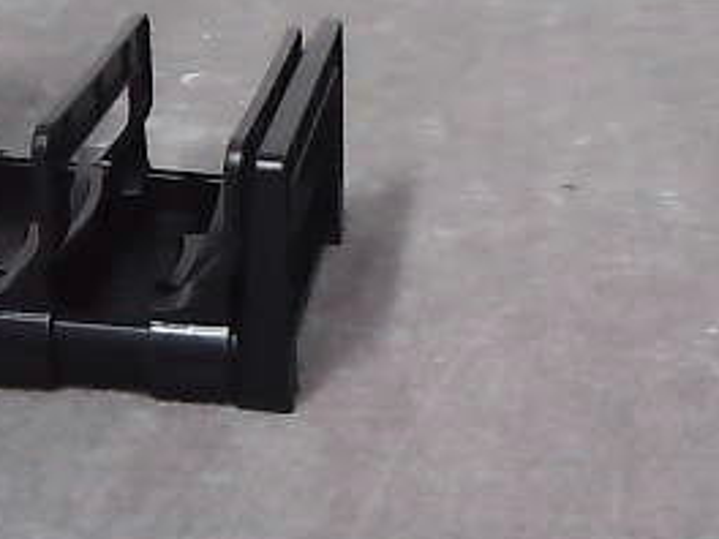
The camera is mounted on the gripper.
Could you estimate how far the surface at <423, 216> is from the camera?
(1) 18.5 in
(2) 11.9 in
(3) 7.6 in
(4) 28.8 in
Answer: (1)
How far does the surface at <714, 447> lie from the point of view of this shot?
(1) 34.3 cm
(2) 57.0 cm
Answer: (1)
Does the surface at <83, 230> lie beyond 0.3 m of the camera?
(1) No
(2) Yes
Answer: (2)
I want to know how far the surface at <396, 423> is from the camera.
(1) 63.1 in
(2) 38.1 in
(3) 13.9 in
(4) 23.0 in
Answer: (3)
